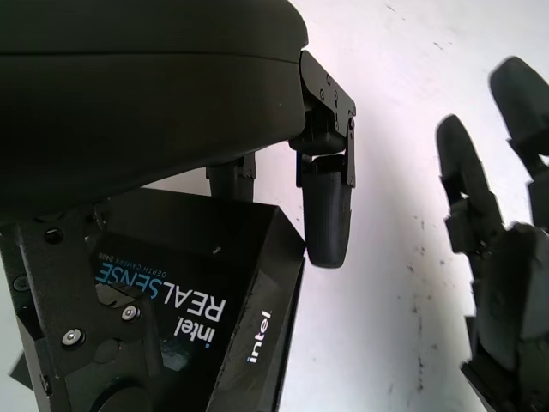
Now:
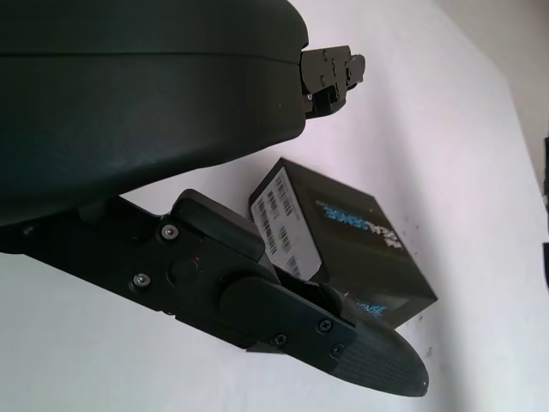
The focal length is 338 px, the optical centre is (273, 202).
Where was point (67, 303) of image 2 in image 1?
out of view
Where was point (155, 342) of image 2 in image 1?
[12, 343]
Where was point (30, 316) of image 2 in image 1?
out of view
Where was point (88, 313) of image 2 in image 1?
out of view
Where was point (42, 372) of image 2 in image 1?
out of view
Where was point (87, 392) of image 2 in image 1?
out of view
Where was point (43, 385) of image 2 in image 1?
out of view
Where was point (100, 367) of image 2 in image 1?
out of view
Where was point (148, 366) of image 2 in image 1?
out of view
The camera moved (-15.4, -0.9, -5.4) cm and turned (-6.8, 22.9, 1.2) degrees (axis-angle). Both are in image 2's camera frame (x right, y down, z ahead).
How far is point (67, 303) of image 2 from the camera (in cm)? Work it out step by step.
In image 1: out of view, so can't triangulate
Depth by eye ≈ 16.3 cm
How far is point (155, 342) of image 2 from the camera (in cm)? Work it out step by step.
In image 1: (12, 343)
Lens distortion: small
With the camera's turn undone = (12, 343) rotated by (6.8, -22.9, -1.2) degrees = (-287, 373)
Disparity in x = -287 − 155 = -442 px
Pixels from centre = -287 − 273 = -560 px
Depth = (focal length × move right − pixels from centre × move ahead) / disparity = (338 × (-15.4) − (-560) × (-5.4)) / (-442) = (-5205.2 − 3024) / (-442) = -8229.2 / (-442) = 18.6 cm
